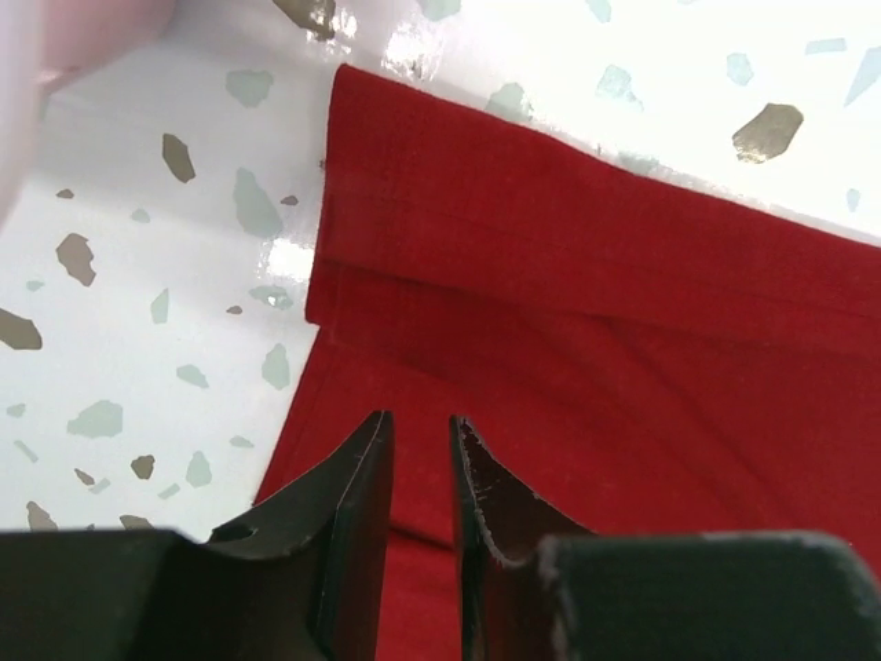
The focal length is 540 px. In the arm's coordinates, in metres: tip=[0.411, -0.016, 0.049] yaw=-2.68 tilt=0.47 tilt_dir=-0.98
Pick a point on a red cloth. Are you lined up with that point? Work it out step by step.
Red cloth: at (658, 347)
Going straight down, the gripper lands at: (430, 372)
Gap right in the picture ≈ 0.074 m
Gap up in the picture ≈ 0.011 m
Picture right, in the arm's axes = (cos(yaw), sin(yaw)) = (cos(-2.68), sin(-2.68)) = (-0.895, -0.445)
Picture up, in the arm's axes = (-sin(yaw), cos(yaw)) = (0.445, -0.895)
Move = gap right * picture right + gap up * picture up = 0.074 * (-0.895, -0.445) + 0.011 * (0.445, -0.895) = (-0.061, -0.043) m
Target = tip + move = (0.411, -0.016) + (-0.061, -0.043) = (0.350, -0.059) m
Length of the move = sqrt((-0.061)^2 + (-0.043)^2) = 0.075 m
Lined up (within 0.02 m)? 0.075 >= 0.02, so no
